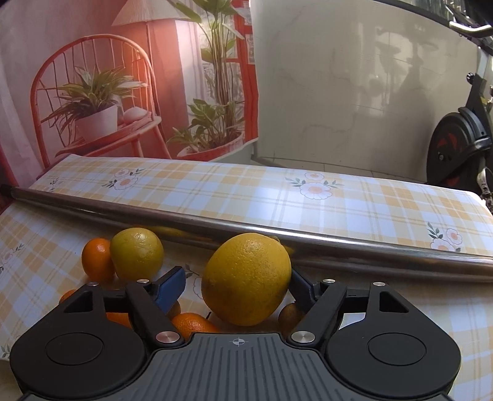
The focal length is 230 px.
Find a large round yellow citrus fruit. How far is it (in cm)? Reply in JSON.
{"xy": [248, 279], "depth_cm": 10.9}
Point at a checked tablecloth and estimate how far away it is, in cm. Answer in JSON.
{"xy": [246, 191], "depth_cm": 27.2}
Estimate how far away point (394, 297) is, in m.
0.069
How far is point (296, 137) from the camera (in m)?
1.175
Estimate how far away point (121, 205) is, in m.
0.221
